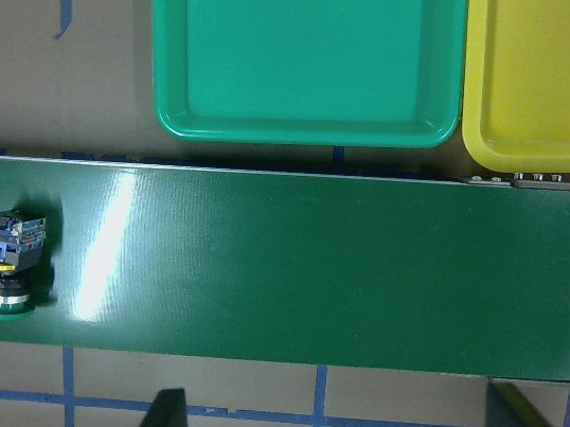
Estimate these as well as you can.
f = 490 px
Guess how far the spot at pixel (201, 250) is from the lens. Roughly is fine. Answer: Around 0.38 m.
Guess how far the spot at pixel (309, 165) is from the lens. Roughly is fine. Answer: Around 0.44 m.
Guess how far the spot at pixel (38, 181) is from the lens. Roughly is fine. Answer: Around 0.38 m.
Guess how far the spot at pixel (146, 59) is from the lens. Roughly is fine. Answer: Around 0.43 m.
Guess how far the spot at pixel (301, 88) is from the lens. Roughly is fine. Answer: Around 0.42 m.
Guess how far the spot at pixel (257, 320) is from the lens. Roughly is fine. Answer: Around 0.39 m.
